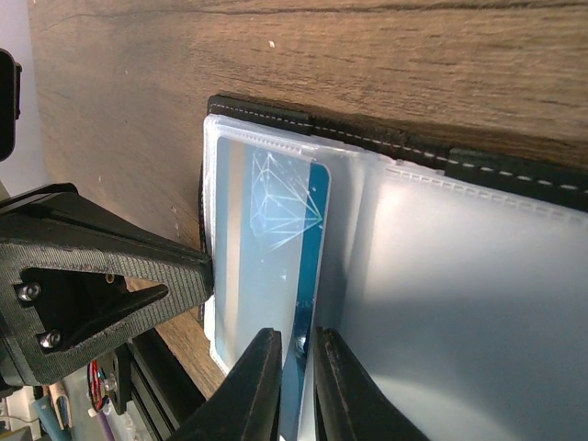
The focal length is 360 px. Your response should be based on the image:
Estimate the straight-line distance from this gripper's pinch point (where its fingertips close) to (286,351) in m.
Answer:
0.009

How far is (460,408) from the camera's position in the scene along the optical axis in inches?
3.03

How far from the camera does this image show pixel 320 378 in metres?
0.075

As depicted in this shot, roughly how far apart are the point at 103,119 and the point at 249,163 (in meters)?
0.202

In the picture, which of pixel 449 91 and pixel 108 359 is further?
pixel 108 359

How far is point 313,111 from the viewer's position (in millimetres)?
102

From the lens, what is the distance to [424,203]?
0.075m

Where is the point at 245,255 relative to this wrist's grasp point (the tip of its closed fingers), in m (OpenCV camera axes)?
(-0.016, -0.023, 0.018)

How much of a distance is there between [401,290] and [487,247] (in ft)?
0.073

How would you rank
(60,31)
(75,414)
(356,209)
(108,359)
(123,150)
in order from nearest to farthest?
(356,209) → (123,150) → (108,359) → (60,31) → (75,414)

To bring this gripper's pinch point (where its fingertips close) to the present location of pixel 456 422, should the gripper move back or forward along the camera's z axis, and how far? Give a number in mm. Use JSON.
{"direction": "back", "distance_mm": 17}

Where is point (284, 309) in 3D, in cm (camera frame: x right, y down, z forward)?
(-0.2, 2.5, 10.2)

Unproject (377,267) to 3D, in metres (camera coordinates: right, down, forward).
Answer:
(0.020, 0.011, 0.086)

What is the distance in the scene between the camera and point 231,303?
0.126 m

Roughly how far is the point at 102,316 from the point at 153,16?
5.54 inches

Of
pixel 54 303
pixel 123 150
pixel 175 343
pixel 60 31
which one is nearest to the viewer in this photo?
pixel 54 303

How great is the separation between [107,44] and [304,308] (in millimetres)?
225

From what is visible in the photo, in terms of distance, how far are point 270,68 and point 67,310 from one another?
12.2 cm

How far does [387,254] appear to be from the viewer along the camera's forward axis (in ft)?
0.274

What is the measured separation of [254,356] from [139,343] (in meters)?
0.230

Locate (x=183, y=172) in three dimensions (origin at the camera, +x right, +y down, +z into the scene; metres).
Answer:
(-0.052, -0.023, 0.169)

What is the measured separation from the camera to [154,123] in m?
0.187

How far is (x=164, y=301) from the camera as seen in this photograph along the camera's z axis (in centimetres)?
13.6

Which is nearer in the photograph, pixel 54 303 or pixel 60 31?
pixel 54 303

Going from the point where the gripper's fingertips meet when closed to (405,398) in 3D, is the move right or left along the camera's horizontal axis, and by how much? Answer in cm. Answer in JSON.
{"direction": "right", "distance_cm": 2.6}

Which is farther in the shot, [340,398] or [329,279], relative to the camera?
[329,279]

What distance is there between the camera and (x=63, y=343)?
139 millimetres
